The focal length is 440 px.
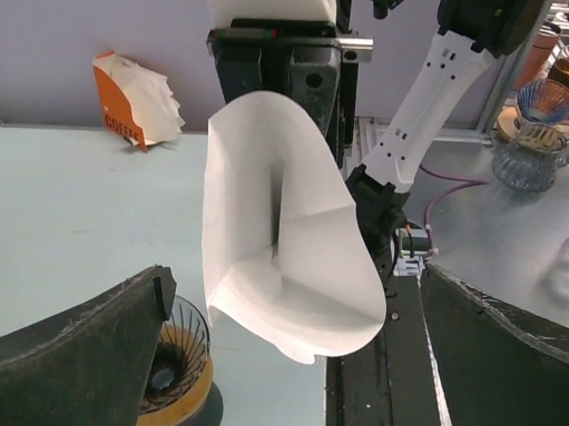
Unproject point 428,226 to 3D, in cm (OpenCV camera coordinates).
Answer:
(23.7, 2.2, 71.0)

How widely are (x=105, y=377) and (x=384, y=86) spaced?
82.5 cm

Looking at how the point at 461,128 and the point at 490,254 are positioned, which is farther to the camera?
the point at 461,128

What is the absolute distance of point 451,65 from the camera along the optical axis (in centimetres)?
48.5

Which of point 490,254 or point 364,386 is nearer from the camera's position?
point 364,386

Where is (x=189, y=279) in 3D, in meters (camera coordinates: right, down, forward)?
(-0.140, 0.100, 0.650)

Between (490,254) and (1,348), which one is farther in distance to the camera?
(490,254)

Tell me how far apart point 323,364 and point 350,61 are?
45.1cm

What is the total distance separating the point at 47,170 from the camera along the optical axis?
796mm

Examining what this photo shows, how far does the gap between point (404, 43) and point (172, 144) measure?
1.536ft

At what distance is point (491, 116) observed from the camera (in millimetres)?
843

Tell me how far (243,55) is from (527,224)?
68.0 cm

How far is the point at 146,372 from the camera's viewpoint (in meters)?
0.13

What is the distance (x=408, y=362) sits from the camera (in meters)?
0.56

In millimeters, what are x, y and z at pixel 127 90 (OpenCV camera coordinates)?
(-279, -218, 785)

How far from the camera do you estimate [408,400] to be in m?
0.53

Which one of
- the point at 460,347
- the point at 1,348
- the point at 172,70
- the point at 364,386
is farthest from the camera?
the point at 172,70

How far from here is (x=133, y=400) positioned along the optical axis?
4.67 inches

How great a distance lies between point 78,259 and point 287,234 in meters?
0.57

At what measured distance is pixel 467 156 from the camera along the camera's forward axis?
2.718ft

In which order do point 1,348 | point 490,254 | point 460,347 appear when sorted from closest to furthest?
point 1,348
point 460,347
point 490,254

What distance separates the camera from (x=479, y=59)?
471 millimetres

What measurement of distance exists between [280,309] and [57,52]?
0.82 m
